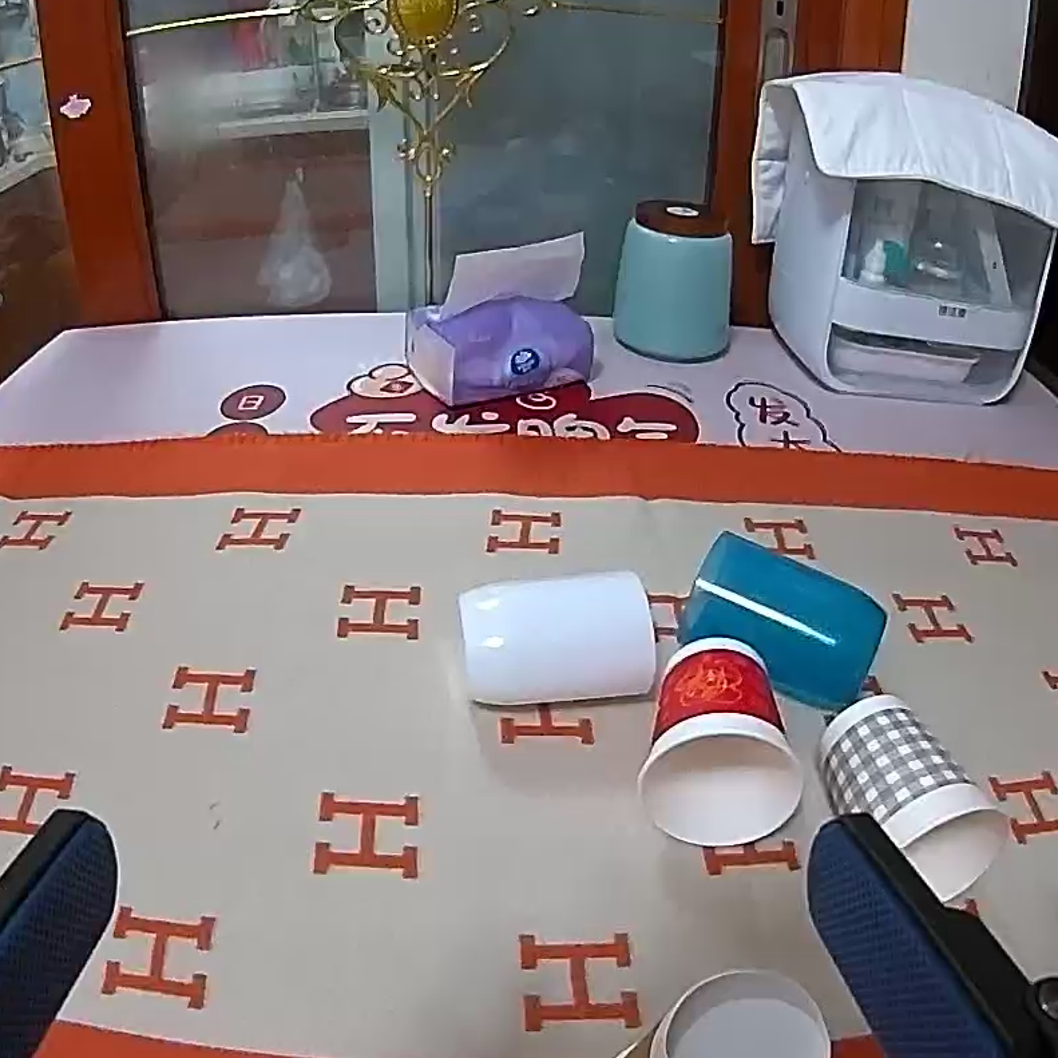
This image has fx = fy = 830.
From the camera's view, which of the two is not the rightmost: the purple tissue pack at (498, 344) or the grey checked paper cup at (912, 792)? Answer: The purple tissue pack
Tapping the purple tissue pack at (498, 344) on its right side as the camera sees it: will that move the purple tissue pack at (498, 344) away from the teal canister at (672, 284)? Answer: Yes
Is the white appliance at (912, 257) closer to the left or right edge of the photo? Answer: Right
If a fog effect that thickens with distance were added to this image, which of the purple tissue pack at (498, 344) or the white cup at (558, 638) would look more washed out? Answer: The purple tissue pack
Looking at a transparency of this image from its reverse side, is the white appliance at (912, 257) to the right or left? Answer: Left
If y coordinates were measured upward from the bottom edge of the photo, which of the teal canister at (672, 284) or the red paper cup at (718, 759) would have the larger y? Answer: The teal canister
